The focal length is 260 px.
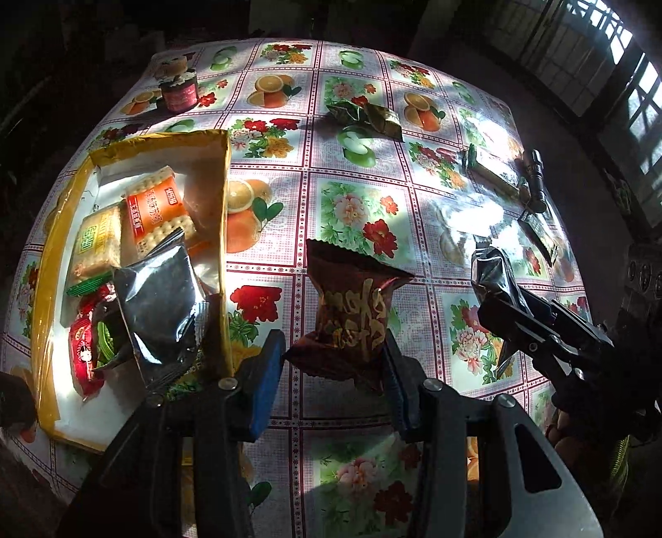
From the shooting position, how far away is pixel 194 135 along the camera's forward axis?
22.0 cm

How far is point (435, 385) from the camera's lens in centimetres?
7.4

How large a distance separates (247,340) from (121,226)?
0.534 feet

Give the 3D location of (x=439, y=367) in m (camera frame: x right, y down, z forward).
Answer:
(0.094, 0.085, 0.198)

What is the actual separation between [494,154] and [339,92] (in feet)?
0.948

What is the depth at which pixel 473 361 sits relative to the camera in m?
0.205

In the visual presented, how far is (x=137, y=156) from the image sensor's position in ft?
0.685

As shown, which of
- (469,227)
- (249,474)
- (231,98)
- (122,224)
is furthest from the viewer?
(231,98)

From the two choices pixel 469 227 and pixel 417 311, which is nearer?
pixel 417 311

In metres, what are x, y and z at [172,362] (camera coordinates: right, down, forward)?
(-0.096, 0.056, 0.126)

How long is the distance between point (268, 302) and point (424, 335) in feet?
0.443

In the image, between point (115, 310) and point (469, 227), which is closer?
point (115, 310)

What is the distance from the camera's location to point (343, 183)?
0.264 metres

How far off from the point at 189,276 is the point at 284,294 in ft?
0.253

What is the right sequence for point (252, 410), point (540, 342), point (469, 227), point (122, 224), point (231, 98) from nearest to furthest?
point (252, 410) → point (540, 342) → point (122, 224) → point (469, 227) → point (231, 98)

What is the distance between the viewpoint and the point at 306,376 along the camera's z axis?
176mm

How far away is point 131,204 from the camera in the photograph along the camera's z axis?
0.599 feet

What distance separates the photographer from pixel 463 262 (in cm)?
25.3

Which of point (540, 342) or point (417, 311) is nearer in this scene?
point (540, 342)

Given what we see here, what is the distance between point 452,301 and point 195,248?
239mm

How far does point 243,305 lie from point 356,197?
0.156 metres

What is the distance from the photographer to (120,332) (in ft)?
0.442

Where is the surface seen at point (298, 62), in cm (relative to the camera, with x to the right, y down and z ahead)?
(-5.6, -36.2, 33.8)
